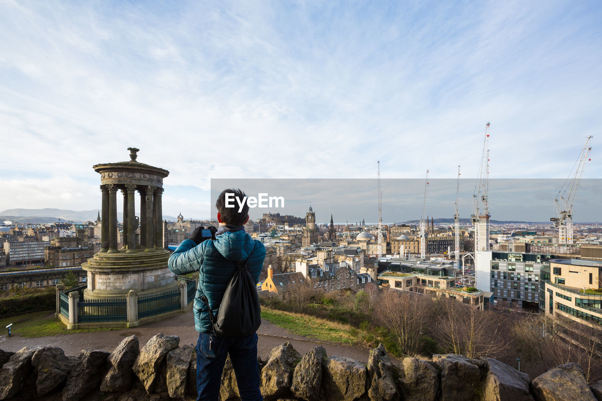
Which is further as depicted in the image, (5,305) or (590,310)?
(590,310)

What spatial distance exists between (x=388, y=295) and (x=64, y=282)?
82.2 feet

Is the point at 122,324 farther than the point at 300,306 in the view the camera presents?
No

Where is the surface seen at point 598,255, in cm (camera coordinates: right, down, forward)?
(5146, 942, 5078)

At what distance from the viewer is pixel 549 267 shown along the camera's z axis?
4500 centimetres

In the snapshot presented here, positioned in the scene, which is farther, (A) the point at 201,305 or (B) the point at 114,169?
(B) the point at 114,169

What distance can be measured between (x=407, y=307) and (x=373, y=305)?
15.8ft

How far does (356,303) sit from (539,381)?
60.2 feet

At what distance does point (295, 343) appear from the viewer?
9.66m

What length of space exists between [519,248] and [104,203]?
78841mm

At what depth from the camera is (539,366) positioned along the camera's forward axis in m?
17.9

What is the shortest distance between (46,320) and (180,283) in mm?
5816

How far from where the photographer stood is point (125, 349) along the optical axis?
15.1ft

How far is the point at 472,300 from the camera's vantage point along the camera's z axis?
39438 mm

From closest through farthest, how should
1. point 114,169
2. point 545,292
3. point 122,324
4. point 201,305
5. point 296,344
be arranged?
point 201,305, point 296,344, point 122,324, point 114,169, point 545,292

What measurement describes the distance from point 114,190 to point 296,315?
36.5 ft

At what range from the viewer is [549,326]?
28844 millimetres

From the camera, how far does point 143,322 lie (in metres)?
12.2

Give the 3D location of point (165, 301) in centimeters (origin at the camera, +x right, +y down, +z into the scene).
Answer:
(-606, 453, 1317)

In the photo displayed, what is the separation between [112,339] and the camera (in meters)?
10.5

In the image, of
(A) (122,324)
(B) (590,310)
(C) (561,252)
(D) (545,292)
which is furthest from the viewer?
(C) (561,252)

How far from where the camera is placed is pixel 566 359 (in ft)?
59.3

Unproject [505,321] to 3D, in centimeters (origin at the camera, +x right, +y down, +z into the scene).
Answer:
(2262, 1340, 3247)
